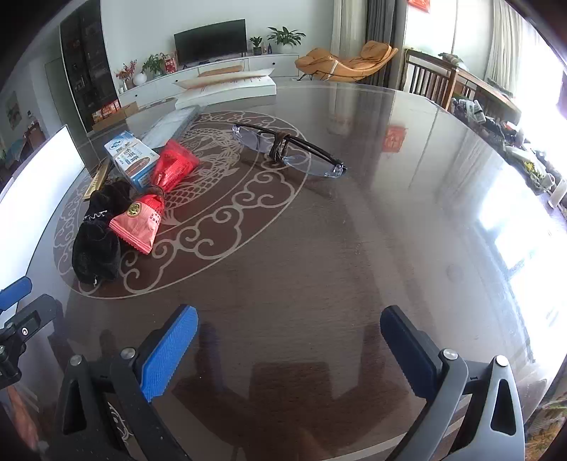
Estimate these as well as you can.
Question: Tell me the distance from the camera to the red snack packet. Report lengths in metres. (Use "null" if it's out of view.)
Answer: Depth: 0.142 m.

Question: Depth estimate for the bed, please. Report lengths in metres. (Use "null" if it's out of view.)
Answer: null

